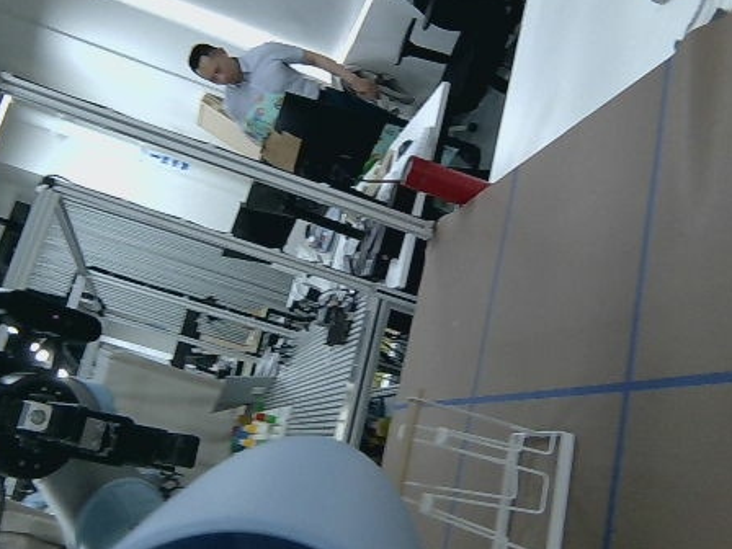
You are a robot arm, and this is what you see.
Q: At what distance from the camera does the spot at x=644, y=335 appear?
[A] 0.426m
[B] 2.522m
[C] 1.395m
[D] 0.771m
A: D
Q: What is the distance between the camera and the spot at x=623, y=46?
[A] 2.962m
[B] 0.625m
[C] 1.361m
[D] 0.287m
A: C
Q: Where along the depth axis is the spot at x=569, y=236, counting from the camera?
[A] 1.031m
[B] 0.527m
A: A
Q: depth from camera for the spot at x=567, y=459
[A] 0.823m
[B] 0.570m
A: A
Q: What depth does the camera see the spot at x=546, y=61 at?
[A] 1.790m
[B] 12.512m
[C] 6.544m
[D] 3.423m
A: A
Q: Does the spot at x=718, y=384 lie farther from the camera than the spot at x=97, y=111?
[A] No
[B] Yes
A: A
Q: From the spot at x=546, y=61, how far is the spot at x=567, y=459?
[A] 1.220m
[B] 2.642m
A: A
